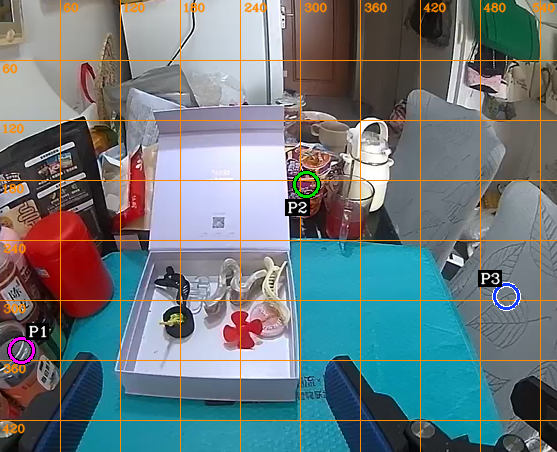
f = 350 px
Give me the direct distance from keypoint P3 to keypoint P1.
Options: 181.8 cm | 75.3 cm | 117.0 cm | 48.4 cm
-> 75.3 cm
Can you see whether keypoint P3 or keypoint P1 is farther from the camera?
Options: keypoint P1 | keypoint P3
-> keypoint P3
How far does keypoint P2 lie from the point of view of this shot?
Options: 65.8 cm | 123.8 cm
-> 65.8 cm
